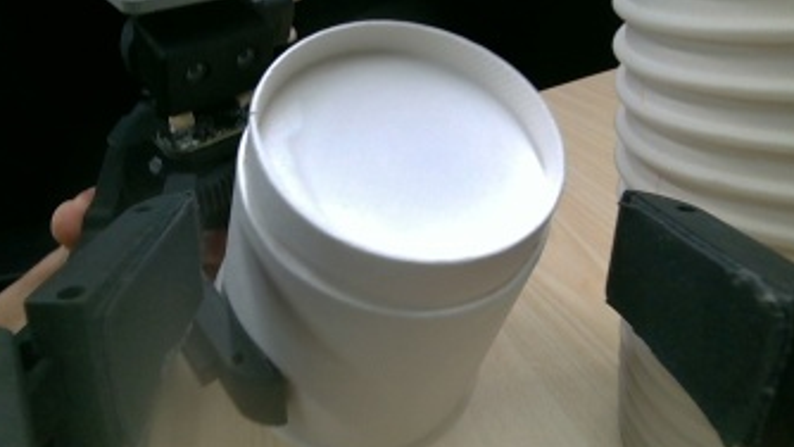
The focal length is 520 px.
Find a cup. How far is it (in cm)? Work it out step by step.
Location: (402, 165)
Endpoints: (234, 193), (521, 289)
Span in the image = sqrt((521 - 234)^2 + (289 - 193)^2) = 303 px
Physical span: about 4.9 cm
Distance from the camera = focal length * physical span / span in the image = 520 * 4.9 / 303 = 8.4 cm
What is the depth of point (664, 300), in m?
0.096
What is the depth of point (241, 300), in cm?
10.1
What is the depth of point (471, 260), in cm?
7.0
